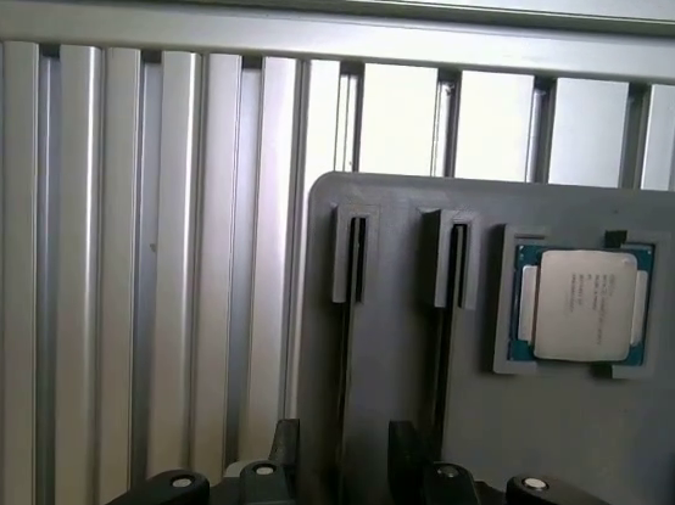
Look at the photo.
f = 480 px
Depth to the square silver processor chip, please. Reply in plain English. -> From the lens, the square silver processor chip is about 17.9cm away.
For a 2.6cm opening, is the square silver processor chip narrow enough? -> no
